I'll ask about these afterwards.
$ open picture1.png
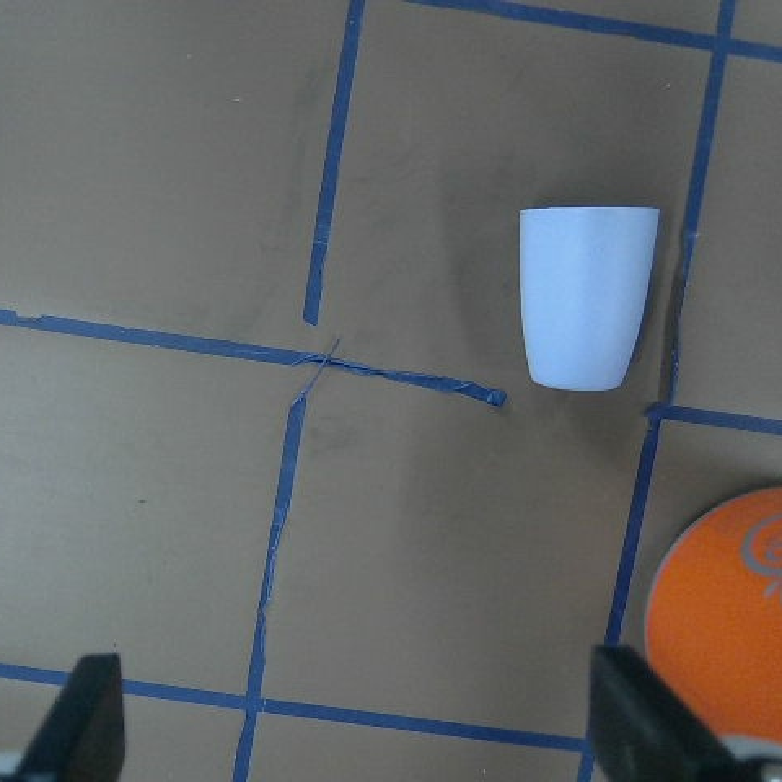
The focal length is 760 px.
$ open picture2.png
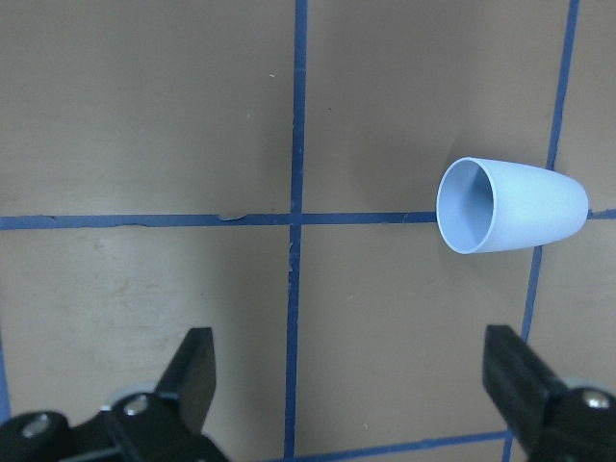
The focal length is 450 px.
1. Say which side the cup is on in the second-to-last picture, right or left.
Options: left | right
right
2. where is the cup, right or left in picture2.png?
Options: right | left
right
